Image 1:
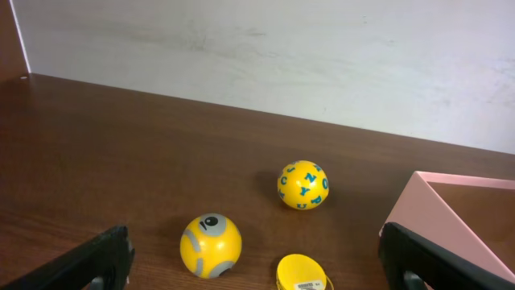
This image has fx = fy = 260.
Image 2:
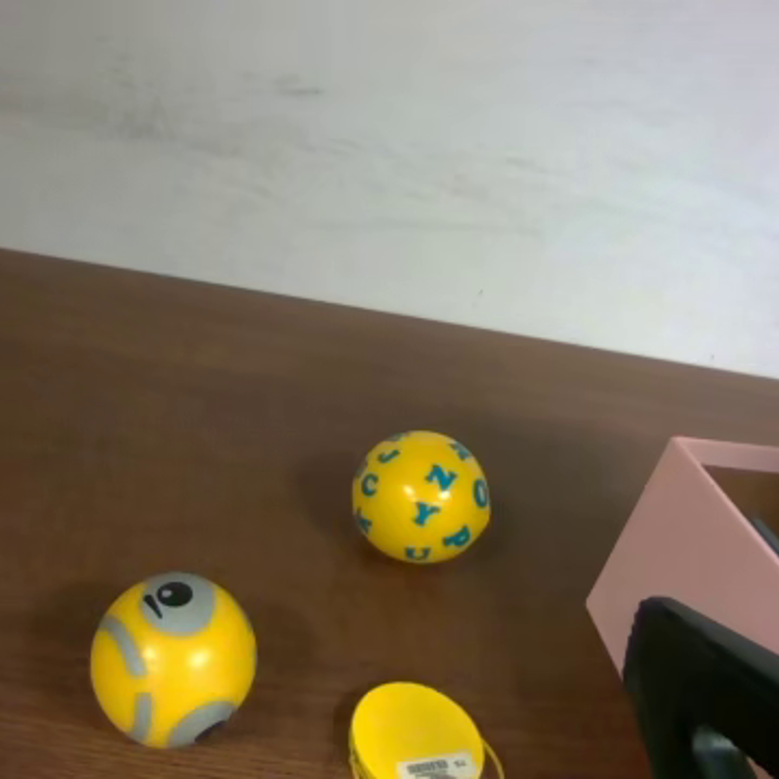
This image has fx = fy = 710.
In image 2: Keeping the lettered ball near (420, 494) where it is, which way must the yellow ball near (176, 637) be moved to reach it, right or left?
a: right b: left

a

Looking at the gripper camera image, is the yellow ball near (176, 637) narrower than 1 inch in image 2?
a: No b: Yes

a

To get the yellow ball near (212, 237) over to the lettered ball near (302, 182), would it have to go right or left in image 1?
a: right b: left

a

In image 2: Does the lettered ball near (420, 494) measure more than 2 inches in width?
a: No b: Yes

b

